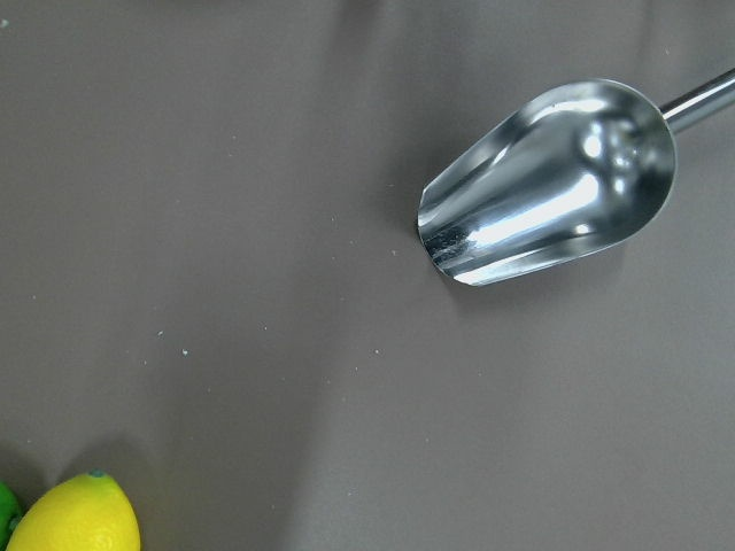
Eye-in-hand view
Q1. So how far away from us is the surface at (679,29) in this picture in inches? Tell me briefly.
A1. Roughly 13.8 in.

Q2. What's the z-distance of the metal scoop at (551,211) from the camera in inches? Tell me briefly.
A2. 12.7 in.

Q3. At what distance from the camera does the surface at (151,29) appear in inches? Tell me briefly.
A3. About 13.6 in from the camera.

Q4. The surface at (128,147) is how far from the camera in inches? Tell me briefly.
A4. 13.3 in from the camera.

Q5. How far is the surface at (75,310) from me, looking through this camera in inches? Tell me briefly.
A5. 13.0 in, roughly.

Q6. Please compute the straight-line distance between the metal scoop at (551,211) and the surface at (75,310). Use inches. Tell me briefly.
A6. Approximately 11.8 in.

